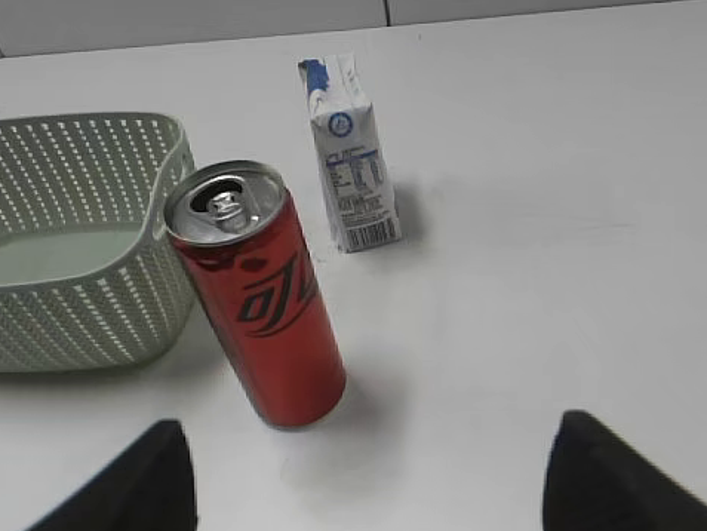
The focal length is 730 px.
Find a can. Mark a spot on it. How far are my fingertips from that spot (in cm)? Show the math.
Where the fingertips would meet: at (371, 477), depth: about 12.1 cm
Can: at (234, 232), depth: about 29.8 cm
Ahead = object depth - fingertip depth = 29.8 - 12.1 = 17.7 cm
Right of the fingertips: about -5.8 cm
Down from the fingertips: about -6.3 cm
Distance = sqrt(ahead^2 + right^2 + down^2) = sqrt(17.7^2 + (-5.8)^2 + (-6.3)^2) = 19.7 cm
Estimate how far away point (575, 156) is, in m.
0.500
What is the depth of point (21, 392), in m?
0.456
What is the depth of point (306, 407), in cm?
38.4
